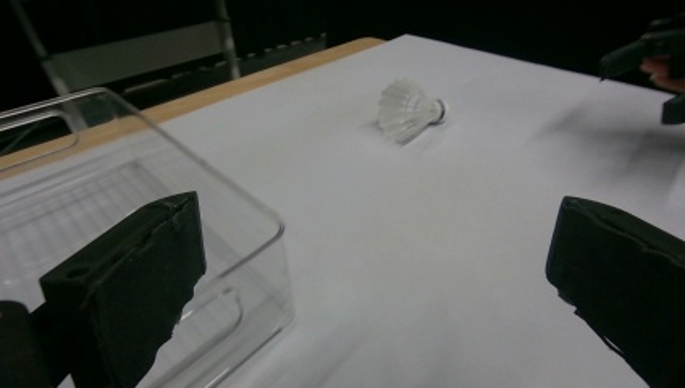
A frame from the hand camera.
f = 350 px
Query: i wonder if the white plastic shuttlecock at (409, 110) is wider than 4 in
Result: Nope
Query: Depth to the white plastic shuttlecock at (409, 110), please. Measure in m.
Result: 0.382 m
